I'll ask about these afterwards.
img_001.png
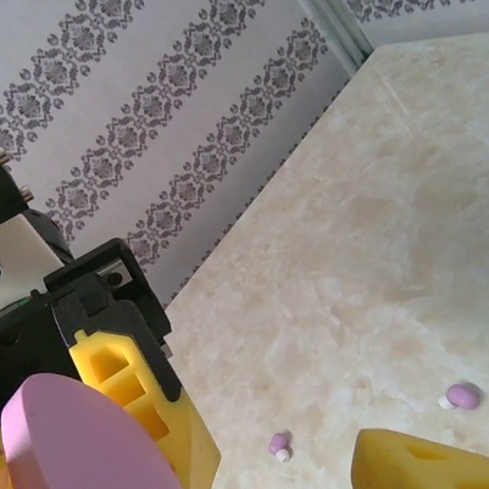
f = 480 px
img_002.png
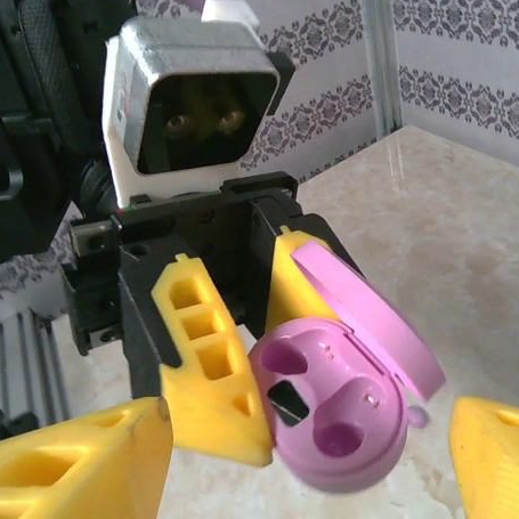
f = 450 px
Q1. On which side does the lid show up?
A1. right

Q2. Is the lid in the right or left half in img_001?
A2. left

